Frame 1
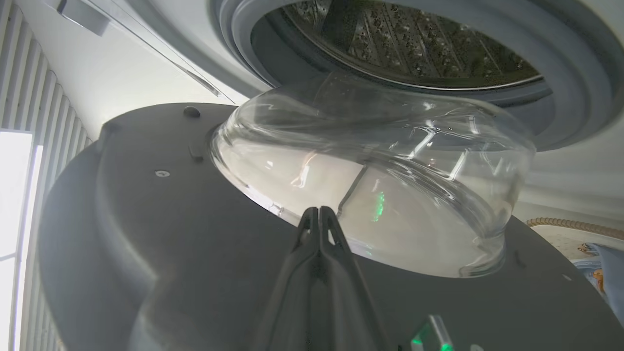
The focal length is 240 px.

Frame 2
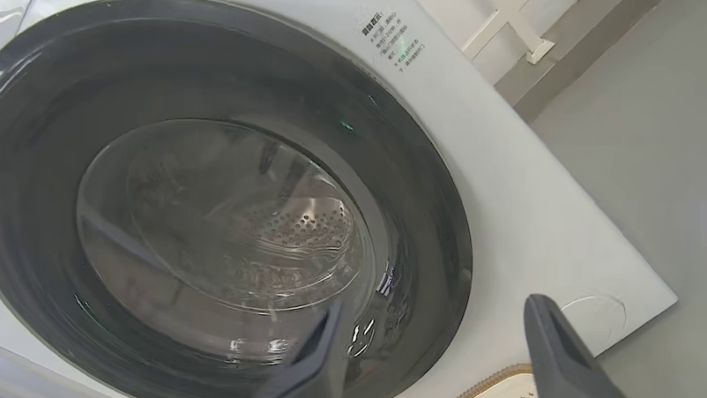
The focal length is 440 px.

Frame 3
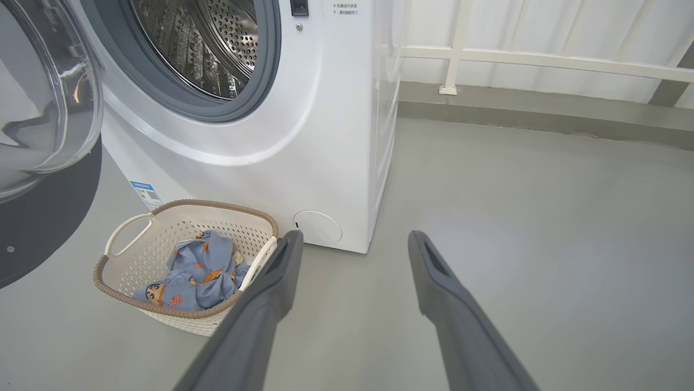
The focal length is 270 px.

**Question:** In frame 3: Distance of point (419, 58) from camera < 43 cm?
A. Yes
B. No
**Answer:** B. No

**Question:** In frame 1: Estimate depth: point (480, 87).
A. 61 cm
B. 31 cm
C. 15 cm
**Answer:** B. 31 cm

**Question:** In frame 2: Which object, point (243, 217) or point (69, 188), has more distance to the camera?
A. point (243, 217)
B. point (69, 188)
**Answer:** A. point (243, 217)

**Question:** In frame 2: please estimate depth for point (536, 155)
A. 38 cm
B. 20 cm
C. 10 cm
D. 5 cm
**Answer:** A. 38 cm

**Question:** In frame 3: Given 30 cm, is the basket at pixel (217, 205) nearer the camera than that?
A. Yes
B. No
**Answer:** B. No

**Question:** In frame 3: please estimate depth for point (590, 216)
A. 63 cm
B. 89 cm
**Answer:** A. 63 cm

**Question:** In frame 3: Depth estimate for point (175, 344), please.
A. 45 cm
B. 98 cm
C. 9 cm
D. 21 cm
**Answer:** A. 45 cm

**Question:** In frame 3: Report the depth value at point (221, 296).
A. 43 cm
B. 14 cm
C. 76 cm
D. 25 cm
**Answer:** A. 43 cm

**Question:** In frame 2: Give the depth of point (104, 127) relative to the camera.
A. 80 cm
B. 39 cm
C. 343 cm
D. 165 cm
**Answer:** B. 39 cm

